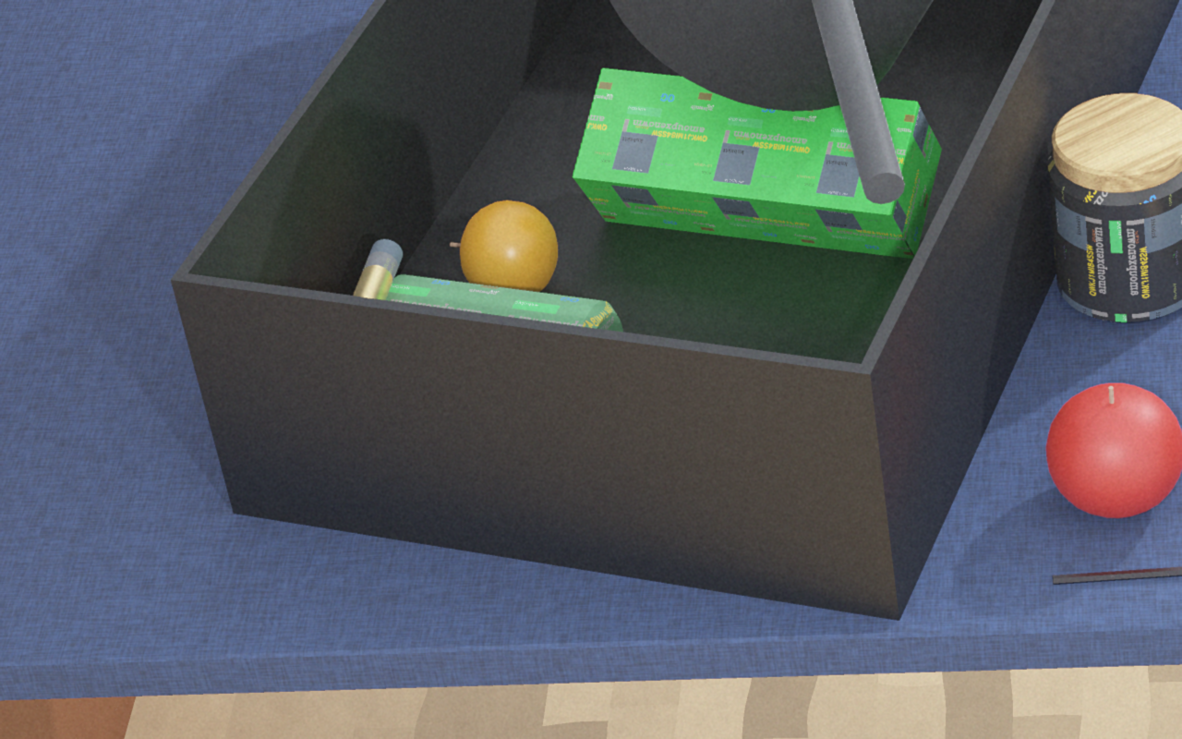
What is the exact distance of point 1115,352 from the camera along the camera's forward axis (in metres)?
2.075

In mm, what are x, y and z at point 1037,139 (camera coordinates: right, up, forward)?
(254, 131, 2060)

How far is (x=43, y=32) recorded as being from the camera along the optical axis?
8.215 feet

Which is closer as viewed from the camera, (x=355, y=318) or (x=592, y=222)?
(x=355, y=318)

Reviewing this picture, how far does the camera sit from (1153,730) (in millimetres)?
2854

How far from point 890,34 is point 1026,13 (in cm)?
28.5

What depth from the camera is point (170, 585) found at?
2033mm

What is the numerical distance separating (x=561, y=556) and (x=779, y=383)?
0.207m

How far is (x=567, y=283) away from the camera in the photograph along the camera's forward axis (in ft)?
7.196

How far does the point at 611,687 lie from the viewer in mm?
2978

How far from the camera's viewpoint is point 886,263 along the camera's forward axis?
2164 mm

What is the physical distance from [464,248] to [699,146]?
0.500ft

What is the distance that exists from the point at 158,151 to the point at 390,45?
263mm

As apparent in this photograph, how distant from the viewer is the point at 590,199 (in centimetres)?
220.8

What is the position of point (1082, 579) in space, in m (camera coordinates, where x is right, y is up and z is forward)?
(0.261, -0.112, 1.927)

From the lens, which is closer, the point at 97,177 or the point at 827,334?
the point at 827,334

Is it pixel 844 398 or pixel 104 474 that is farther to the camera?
pixel 104 474

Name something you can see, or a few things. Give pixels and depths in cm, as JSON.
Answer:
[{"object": "jar", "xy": [1118, 207], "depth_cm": 203.4}]
